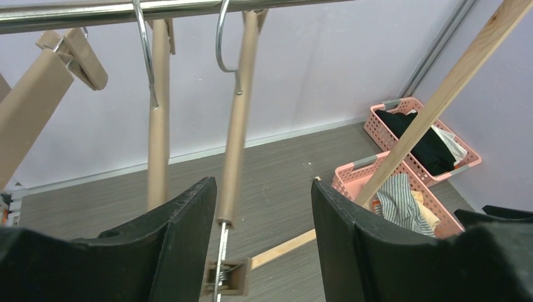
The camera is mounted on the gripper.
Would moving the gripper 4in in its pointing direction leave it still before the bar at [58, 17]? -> Nope.
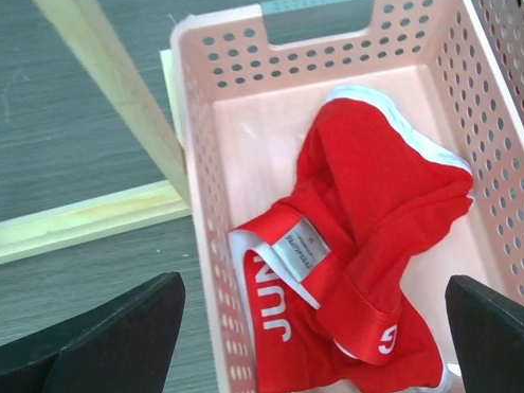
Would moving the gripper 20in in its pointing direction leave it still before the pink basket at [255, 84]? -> Nope.
